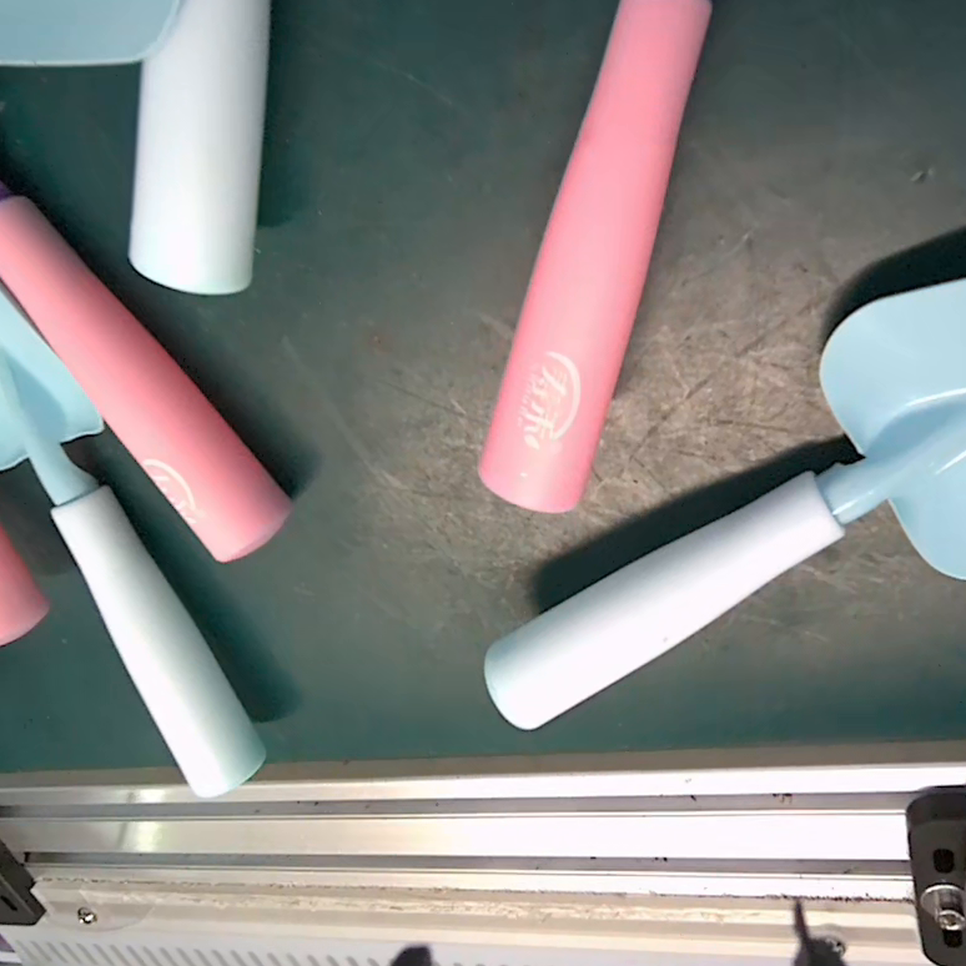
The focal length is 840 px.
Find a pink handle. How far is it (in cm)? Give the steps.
Pixel: (609, 202)
Edges: (546, 227), (650, 257)
Size in pixels = sqrt((650 - 546)^2 + (257 - 227)^2) = 108 px
Physical size ≈ 2.2 cm
Distance = focal length * physical size / size in pixels = 840 * 2.2 / 108 = 17.1 cm
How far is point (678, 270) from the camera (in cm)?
19.3
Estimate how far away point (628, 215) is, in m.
0.170
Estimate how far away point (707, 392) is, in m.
0.207
